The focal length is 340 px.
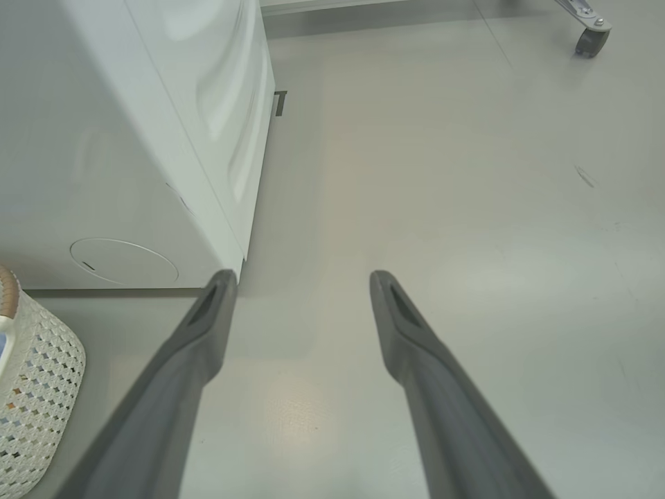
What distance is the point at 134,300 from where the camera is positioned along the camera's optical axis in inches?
16.00

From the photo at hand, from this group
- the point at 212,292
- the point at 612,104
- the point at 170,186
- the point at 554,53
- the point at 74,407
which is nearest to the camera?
the point at 212,292

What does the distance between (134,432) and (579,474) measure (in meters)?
0.381

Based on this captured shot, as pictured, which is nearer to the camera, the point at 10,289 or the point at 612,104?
the point at 10,289

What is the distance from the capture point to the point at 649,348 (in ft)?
1.174

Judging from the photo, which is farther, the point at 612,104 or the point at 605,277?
the point at 612,104

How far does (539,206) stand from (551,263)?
0.293 ft

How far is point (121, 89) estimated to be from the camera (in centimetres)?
18.7

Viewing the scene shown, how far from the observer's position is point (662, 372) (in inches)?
13.51

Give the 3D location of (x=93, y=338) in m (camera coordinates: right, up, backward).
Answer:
(-0.295, -0.109, -0.377)

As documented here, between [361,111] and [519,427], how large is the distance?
51.5cm

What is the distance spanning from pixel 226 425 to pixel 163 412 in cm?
30.8

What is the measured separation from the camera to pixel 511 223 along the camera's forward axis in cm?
46.0

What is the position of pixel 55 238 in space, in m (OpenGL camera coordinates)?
(-0.262, 0.012, -0.288)

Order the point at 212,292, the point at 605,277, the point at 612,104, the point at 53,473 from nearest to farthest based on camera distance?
the point at 212,292
the point at 53,473
the point at 605,277
the point at 612,104

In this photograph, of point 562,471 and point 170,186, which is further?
point 562,471

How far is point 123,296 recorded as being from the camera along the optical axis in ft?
1.345

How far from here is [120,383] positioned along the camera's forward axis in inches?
13.55

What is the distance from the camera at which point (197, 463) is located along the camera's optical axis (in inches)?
11.79

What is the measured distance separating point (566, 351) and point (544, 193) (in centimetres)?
22.1

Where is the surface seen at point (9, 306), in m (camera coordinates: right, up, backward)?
(-0.268, -0.046, -0.242)

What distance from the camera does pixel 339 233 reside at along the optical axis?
18.16 inches

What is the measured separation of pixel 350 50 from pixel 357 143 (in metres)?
0.305
